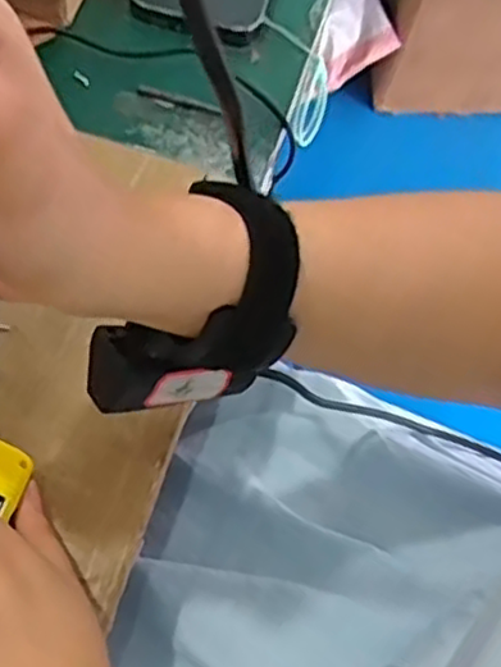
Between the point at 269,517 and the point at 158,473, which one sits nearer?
the point at 158,473

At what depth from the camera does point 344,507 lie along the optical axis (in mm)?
492

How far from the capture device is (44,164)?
0.215 m

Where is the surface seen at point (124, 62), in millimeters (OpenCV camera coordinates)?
(-76, -153, 503)

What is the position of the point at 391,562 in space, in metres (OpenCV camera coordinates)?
(0.075, 0.124, 0.432)

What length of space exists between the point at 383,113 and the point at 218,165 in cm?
109.0

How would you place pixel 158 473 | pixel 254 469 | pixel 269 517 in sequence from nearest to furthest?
pixel 158 473 → pixel 269 517 → pixel 254 469

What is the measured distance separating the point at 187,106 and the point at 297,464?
0.223 m

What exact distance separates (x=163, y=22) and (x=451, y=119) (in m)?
1.105

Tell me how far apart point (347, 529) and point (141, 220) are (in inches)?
11.25

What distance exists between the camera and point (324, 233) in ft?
1.091

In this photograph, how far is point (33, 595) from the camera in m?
0.301

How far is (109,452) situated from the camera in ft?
1.263

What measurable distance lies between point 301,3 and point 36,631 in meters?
0.408

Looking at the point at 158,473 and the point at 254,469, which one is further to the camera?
the point at 254,469

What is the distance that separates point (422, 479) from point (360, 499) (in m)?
0.037

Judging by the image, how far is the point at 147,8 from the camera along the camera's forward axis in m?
0.518

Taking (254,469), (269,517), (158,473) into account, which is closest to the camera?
(158,473)

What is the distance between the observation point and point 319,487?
50.4 cm

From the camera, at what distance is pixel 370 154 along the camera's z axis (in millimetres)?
1523

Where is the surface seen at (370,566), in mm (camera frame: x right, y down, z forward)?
(65, 126, 431)

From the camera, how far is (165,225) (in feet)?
0.884
